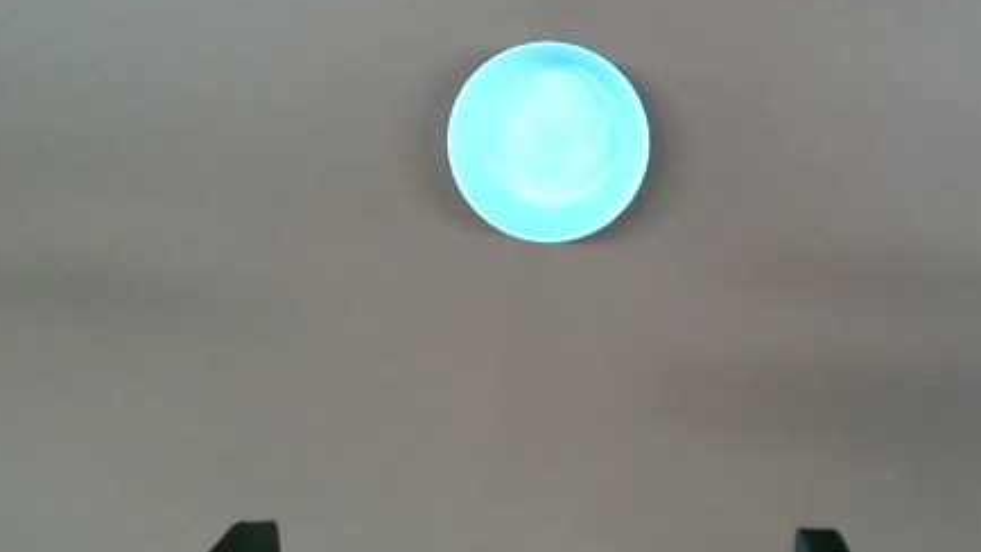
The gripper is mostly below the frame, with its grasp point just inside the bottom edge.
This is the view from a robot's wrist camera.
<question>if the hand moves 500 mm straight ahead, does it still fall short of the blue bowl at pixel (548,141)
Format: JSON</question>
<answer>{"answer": false}</answer>
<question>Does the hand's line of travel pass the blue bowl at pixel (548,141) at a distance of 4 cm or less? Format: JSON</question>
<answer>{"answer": false}</answer>
